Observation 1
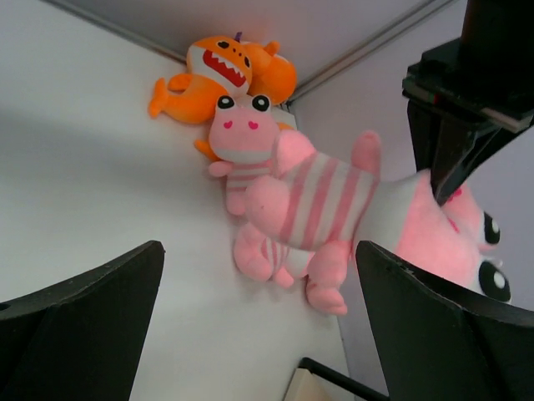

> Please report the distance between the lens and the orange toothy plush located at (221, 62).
0.558 m
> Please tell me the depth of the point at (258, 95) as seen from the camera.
0.532 m
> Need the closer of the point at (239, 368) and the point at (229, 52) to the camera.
the point at (239, 368)
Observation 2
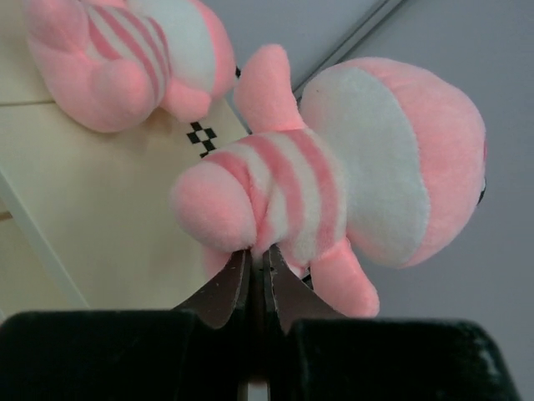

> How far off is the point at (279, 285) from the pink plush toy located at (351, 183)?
0.079 m
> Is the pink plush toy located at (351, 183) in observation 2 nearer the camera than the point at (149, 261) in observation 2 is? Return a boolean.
true
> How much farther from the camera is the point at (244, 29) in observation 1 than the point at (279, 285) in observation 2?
0.551 m
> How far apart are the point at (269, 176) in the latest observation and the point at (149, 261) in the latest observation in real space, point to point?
0.139 m
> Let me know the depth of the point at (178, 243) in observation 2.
0.255 m
